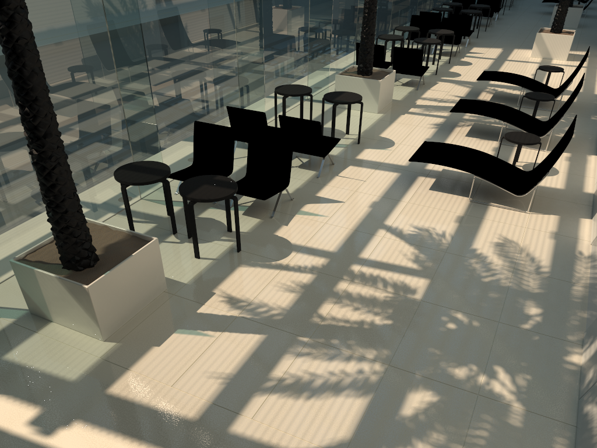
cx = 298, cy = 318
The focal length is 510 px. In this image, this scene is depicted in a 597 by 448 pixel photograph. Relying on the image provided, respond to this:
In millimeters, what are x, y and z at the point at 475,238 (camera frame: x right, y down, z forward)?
(2304, -1038, 6620)

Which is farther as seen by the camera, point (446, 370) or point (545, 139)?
point (545, 139)

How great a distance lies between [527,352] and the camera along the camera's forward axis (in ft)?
16.1

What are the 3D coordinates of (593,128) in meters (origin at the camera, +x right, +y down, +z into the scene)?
(5.88, -3.80, 10.14)

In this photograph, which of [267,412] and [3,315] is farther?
[3,315]

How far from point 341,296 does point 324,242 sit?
3.87 ft

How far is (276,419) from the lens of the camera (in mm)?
4226

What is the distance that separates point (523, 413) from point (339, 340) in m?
1.76

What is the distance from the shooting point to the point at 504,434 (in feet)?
13.6

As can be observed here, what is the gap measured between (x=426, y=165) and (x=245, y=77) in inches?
135

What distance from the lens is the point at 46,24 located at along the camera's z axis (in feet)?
17.4

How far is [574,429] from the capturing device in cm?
419

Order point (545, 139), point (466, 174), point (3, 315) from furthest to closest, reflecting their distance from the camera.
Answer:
1. point (545, 139)
2. point (466, 174)
3. point (3, 315)

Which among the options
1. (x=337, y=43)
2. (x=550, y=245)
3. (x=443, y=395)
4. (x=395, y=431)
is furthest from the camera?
(x=337, y=43)

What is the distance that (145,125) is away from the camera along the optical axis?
6.59m

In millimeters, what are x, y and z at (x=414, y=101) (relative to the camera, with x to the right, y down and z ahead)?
(2604, -4852, 11379)

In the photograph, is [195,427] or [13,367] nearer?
[195,427]

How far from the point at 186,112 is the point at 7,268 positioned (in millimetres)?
3640

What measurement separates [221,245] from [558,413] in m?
4.17

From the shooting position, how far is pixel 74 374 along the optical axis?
4.61 meters

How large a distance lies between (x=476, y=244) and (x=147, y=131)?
4.49 m

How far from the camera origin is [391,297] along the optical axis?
5.59 metres

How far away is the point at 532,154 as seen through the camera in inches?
353
